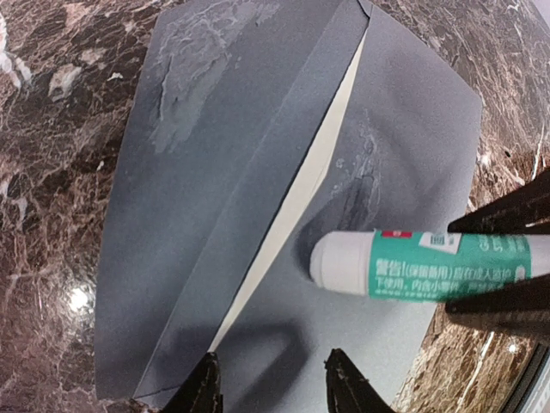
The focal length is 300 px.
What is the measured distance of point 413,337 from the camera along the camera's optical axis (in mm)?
120

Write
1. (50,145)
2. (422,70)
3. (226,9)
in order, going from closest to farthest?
1. (50,145)
2. (226,9)
3. (422,70)

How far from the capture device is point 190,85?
102mm

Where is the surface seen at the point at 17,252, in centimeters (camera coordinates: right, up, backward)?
(-9.1, -1.6, -8.0)

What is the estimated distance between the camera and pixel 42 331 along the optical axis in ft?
0.26

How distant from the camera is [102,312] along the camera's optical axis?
87 millimetres

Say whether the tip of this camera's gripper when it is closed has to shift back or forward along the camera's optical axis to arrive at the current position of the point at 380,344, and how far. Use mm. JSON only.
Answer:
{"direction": "forward", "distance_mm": 22}

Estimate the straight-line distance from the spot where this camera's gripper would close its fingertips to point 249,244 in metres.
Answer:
0.04

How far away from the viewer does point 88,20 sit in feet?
0.30

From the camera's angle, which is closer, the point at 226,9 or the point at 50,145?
the point at 50,145

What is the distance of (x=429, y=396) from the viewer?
0.12m

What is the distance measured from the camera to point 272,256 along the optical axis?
0.344ft

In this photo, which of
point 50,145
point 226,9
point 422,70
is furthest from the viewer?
point 422,70

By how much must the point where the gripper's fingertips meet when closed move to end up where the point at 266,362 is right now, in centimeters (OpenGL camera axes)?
(-0.3, -0.4, -0.8)

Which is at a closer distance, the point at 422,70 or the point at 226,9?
the point at 226,9

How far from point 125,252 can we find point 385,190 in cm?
10.6

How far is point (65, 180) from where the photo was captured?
0.09 metres

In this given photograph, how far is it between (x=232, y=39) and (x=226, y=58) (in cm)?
1.1

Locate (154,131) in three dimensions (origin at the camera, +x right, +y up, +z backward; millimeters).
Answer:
(-40, 27, -98)

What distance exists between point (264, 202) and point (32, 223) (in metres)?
0.09

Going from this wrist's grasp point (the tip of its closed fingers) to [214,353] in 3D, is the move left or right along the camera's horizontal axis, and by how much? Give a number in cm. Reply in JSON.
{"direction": "left", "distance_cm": 2.1}

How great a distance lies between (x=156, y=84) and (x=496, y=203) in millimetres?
123

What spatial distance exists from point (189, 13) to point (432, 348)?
0.645ft

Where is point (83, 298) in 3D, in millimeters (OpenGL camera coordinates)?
(-64, -32, -86)

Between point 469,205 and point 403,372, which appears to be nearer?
point 403,372

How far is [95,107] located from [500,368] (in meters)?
0.28

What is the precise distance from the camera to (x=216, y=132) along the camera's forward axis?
10.3cm
